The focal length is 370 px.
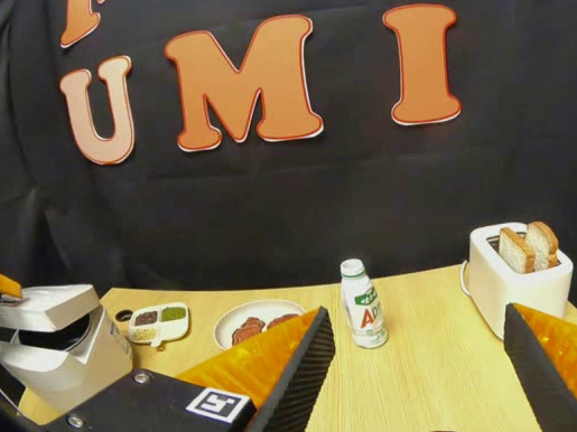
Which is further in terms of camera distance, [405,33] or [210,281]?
[210,281]

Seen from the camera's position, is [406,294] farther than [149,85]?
No

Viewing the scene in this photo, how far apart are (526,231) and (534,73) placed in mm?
480

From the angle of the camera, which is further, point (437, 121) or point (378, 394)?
point (437, 121)

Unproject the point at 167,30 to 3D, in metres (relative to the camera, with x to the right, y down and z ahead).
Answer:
(-0.353, -0.491, 0.777)

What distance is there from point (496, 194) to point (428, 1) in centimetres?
57.6

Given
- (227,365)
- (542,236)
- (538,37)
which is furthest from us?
(538,37)

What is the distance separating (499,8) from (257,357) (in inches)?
35.78

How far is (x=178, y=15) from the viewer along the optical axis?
0.76 metres

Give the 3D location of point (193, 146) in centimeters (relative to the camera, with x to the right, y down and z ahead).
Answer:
(-25.1, -18.5, 88.7)

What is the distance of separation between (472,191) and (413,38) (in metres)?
0.45

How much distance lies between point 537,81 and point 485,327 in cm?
66.5

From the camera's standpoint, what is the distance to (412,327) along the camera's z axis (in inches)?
23.73

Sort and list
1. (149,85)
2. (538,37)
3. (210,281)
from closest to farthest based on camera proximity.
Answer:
(538,37), (149,85), (210,281)

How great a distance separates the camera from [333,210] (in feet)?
2.93

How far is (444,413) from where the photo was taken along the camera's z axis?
0.40 m

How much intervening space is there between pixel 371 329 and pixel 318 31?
27.55 inches

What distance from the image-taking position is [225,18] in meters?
0.74

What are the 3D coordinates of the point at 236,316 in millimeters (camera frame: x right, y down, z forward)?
(-131, 256, 794)

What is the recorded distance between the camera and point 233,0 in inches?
28.24

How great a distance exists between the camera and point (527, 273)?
42.8 cm

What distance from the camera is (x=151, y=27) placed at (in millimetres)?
780

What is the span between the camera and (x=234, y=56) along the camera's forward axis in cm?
77.5
